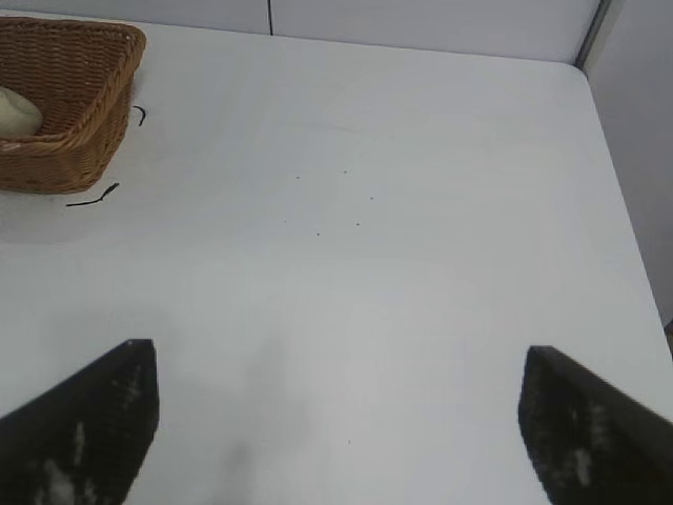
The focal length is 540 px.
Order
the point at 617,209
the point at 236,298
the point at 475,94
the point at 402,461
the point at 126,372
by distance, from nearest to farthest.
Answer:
the point at 126,372 < the point at 402,461 < the point at 236,298 < the point at 617,209 < the point at 475,94

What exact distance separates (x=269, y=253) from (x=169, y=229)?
0.095m

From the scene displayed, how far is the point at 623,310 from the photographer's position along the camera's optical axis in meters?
0.443

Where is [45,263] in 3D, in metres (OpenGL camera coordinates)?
(-0.247, -0.019, -0.457)

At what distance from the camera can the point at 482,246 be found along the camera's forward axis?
48.6 cm

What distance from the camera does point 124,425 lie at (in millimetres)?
104

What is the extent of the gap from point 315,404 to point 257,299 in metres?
0.104

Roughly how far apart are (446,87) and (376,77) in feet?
0.282

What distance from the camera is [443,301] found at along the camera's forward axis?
0.443 m

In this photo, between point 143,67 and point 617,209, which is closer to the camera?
point 617,209

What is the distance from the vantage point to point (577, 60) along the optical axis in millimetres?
691

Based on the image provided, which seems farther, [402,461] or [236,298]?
[236,298]

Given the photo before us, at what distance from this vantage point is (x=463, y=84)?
0.669 meters

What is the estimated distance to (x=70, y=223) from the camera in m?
0.490

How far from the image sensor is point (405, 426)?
14.48 inches

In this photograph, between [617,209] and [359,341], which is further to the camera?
[617,209]

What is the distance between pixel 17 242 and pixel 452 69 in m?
0.523

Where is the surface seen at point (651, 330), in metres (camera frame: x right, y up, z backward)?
(0.246, -0.071, -0.430)

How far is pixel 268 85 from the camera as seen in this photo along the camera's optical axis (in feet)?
2.126

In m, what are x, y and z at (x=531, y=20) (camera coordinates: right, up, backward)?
(0.231, 0.266, -0.657)

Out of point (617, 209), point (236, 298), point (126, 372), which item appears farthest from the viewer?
point (617, 209)

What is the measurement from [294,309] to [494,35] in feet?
1.494

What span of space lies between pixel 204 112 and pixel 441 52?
12.44 inches
